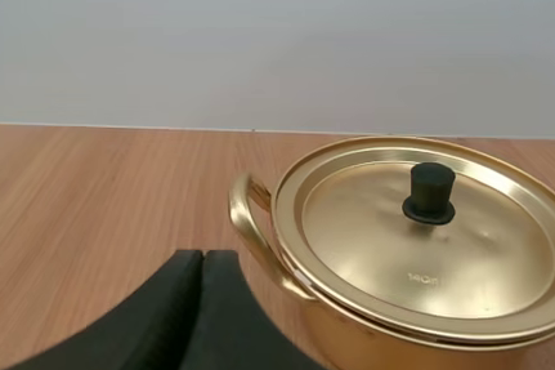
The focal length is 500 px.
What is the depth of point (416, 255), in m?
0.246
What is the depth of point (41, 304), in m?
0.307
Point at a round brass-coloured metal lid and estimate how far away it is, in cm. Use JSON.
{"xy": [510, 270], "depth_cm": 24.3}
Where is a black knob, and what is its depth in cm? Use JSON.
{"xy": [426, 205], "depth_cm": 26.3}
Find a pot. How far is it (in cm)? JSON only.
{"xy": [429, 259], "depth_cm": 24.4}
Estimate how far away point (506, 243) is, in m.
0.258
